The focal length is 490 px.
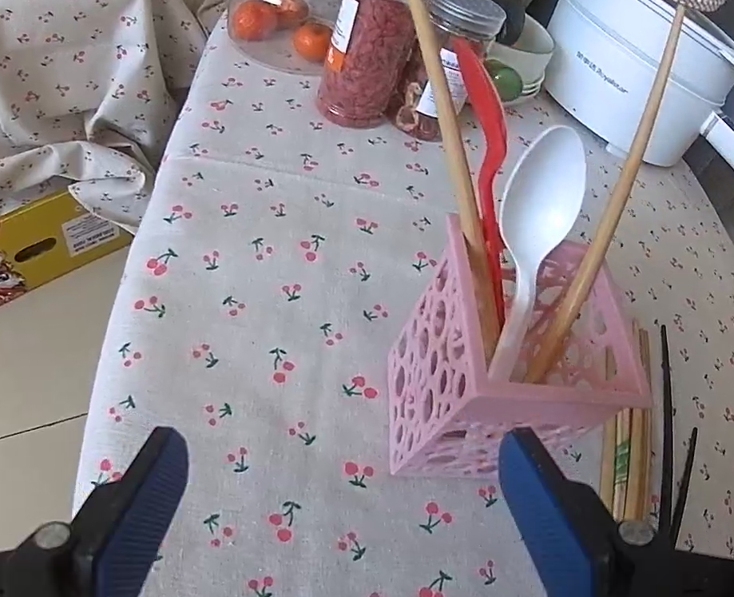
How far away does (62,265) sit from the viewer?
0.55 meters

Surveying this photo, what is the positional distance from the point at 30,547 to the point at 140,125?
0.52 m

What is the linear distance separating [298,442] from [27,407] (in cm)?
43.5

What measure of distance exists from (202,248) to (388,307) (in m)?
0.11

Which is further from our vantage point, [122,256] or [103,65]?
[122,256]

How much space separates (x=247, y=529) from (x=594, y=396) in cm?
14.8

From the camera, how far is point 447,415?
0.17m

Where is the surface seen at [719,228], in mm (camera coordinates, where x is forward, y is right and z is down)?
(470, 419, -85)

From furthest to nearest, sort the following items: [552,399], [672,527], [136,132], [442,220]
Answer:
[136,132] > [442,220] > [672,527] > [552,399]

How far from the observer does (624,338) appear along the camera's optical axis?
172 millimetres

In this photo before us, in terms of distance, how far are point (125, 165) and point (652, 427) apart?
0.55m

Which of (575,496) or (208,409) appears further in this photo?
(208,409)

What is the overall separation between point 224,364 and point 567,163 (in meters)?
0.18

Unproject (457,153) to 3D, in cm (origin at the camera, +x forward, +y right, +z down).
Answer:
(16.4, 3.2, -5.0)

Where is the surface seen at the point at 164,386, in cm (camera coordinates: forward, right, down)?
(21.4, -9.5, 4.1)

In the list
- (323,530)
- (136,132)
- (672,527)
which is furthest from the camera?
(136,132)

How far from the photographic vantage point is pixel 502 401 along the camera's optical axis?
0.489 ft

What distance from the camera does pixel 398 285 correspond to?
0.942ft

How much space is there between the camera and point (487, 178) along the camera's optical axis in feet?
0.55

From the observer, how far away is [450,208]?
340mm

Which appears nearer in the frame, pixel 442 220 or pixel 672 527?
pixel 672 527

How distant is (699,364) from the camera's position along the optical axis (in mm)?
326

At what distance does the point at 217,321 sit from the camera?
0.797 ft
